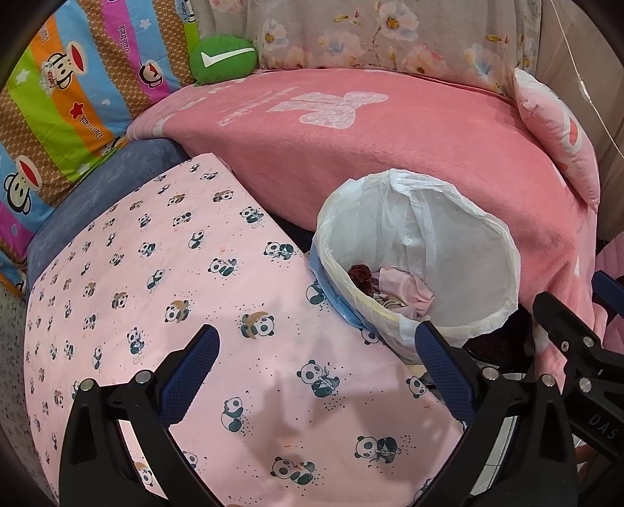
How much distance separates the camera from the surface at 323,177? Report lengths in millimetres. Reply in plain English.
The distance from the camera to the surface at 323,177 is 416 mm.
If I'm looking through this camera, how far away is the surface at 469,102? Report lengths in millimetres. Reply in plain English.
The surface at 469,102 sits 486 mm from the camera.
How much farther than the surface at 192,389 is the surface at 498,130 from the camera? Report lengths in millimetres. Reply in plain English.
From the camera, the surface at 498,130 is more distant than the surface at 192,389 by 299 mm.
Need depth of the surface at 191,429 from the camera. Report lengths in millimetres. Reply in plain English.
The range from the camera to the surface at 191,429 is 155 mm.
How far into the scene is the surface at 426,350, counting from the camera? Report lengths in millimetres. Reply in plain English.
Relative to the camera, the surface at 426,350 sits at a depth of 94 mm.
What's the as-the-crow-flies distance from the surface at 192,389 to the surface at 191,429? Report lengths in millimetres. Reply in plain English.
Measured in 3D, the distance from the surface at 192,389 to the surface at 191,429 is 147 mm.
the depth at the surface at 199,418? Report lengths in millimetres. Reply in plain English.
The range from the camera to the surface at 199,418 is 162 mm.
